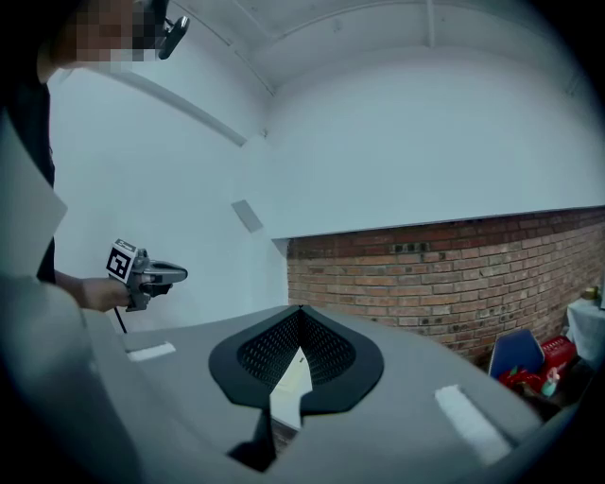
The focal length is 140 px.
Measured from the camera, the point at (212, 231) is 74.0 cm away.
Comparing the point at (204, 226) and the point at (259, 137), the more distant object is the point at (259, 137).
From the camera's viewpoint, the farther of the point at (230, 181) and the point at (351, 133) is the point at (230, 181).
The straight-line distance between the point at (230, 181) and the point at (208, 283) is 64.5 cm.
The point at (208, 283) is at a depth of 69.2 cm.
